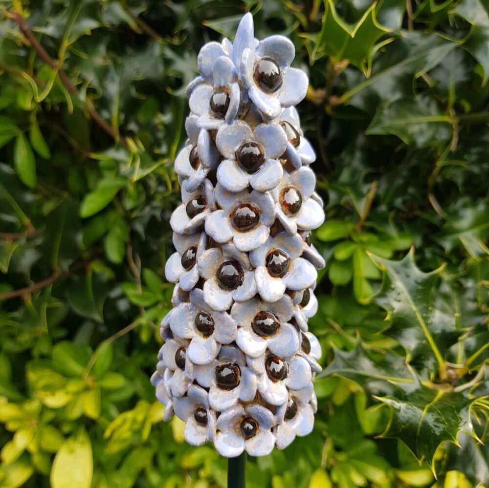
Question: I'd like the real length of the flower petal at (243, 39), please.
A) 2.2 centimetres
B) 4.4 centimetres
C) 0.6 centimetres
D) 1.1 centimetres
Answer: A)

Question: What's the depth of the ceramic flower at (272, 75) in this frame?
A) 13.1 centimetres
B) 21.0 centimetres
C) 33.7 centimetres
Answer: B)

Question: Hey, how wide's the glossy brown bead at (268, 75)?
Answer: 1.3 centimetres.

Question: What's the grasp width for the ceramic flower at (272, 75)?
Answer: 2.8 centimetres.

